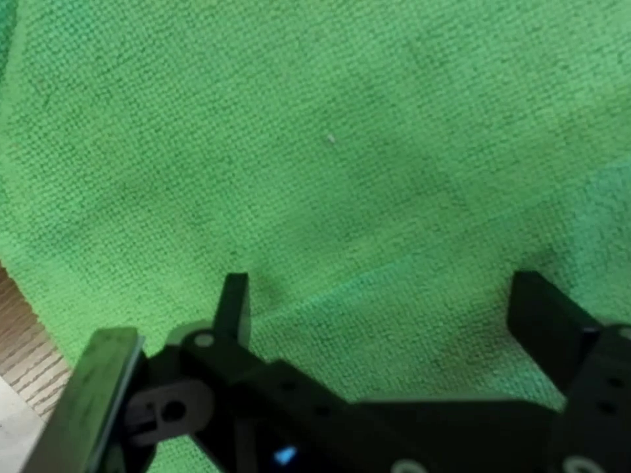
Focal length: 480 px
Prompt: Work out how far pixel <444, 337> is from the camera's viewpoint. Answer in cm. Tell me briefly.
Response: Pixel <444, 337> lies at roughly 16.4 cm from the camera.

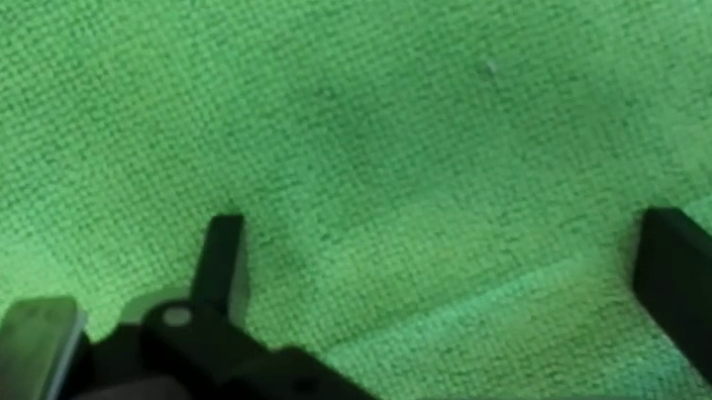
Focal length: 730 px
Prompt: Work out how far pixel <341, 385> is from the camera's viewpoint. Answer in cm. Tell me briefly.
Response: Pixel <341, 385> lies at roughly 9.2 cm from the camera.

